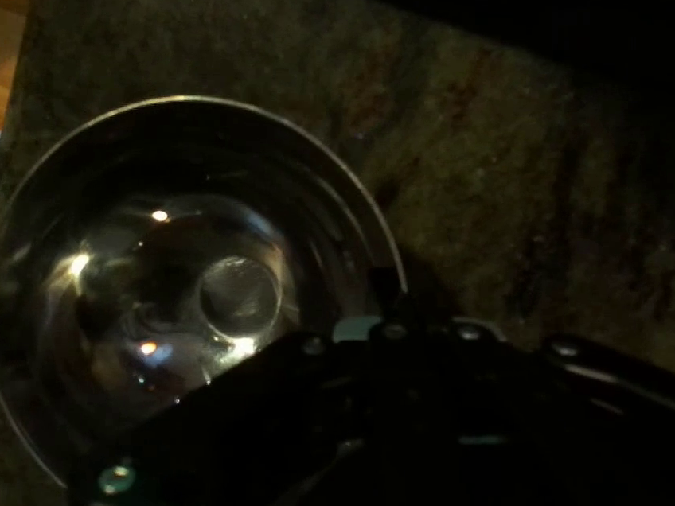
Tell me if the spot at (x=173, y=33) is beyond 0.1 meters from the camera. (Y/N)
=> Y
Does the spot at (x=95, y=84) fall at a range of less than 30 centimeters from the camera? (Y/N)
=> Y
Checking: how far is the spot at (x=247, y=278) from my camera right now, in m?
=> 0.226 meters
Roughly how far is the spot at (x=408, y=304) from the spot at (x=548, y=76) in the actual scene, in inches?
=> 4.3 inches
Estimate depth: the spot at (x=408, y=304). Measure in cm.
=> 14.8 centimeters
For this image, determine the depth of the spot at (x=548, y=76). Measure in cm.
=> 20.9 centimeters
